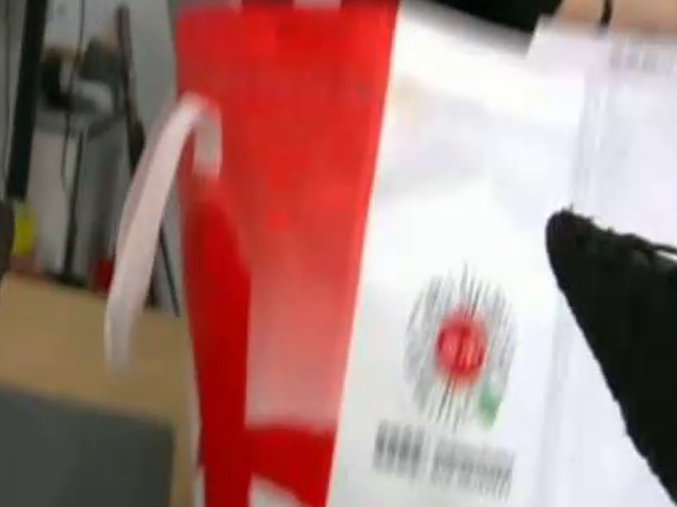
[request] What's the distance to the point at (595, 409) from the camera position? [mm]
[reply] About 294mm.
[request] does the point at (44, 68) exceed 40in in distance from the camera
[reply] Yes.
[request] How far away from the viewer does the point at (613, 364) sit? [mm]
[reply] About 115mm.
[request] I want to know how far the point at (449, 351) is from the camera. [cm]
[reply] About 28.1cm.
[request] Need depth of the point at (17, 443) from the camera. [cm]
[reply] About 50.8cm.
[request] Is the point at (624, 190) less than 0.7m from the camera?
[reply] Yes.
